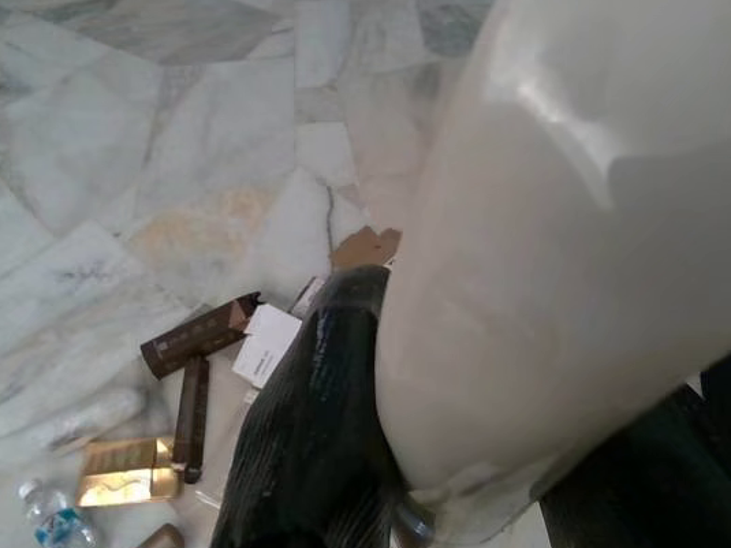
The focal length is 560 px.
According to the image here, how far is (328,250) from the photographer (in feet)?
3.211

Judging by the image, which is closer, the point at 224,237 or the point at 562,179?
the point at 562,179

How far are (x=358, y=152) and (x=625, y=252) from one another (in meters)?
1.075

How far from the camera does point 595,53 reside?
0.059 metres

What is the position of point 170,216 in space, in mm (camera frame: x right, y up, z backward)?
(-364, 106, -1029)

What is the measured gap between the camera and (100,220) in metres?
1.026

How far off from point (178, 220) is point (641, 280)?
40.79 inches

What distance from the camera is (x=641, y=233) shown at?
0.061m

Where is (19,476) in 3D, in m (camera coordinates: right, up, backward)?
(-0.493, -0.288, -0.780)

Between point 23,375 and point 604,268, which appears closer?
point 604,268

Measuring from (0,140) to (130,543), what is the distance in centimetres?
88.5

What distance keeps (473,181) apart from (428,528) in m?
0.048

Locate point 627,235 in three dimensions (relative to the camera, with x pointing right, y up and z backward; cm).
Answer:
(2.9, 0.4, -6.1)

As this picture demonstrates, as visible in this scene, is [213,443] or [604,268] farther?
[213,443]

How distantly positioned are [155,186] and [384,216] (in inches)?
17.70

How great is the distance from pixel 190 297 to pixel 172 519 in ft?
1.147

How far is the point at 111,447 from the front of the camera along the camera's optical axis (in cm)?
78.9

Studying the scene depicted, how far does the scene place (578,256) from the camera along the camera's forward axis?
0.063 meters

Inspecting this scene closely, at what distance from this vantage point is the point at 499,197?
6.6cm

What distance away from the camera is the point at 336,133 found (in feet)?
3.740

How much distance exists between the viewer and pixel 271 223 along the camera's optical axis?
39.91 inches
